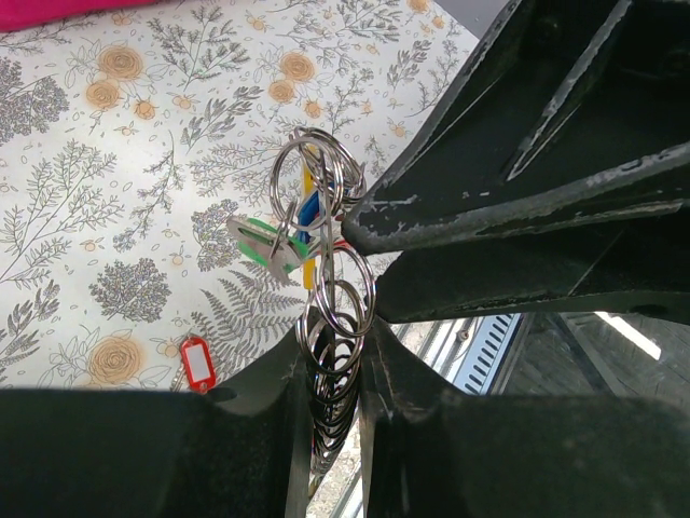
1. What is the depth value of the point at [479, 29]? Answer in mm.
606 mm
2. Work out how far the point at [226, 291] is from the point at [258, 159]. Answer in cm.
14.3 cm
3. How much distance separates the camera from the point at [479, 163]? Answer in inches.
3.6 in
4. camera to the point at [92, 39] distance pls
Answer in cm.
40.8 cm
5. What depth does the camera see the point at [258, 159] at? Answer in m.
0.433 m
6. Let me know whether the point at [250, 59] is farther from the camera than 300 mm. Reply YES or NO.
YES
